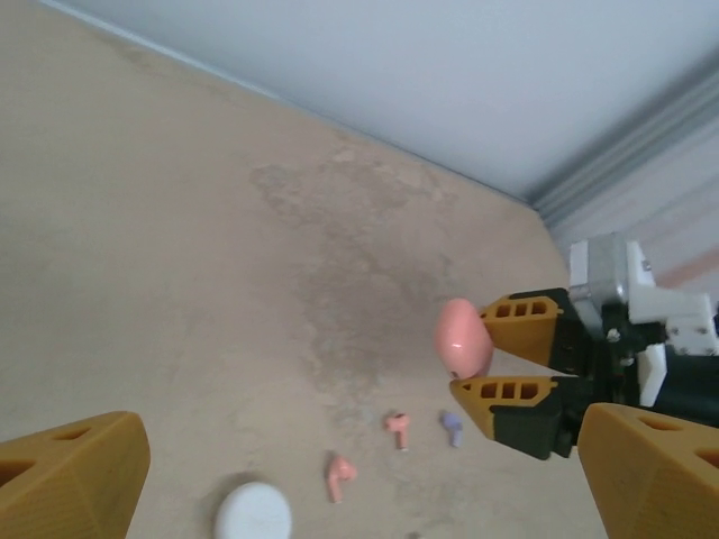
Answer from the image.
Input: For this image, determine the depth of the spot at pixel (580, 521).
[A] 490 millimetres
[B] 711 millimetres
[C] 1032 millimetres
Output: [A] 490 millimetres
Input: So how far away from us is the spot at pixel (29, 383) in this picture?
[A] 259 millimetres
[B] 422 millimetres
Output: [A] 259 millimetres
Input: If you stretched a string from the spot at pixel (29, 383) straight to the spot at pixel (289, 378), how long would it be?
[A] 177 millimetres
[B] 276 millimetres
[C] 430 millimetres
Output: [A] 177 millimetres
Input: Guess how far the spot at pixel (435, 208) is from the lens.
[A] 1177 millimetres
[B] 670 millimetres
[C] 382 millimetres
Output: [B] 670 millimetres
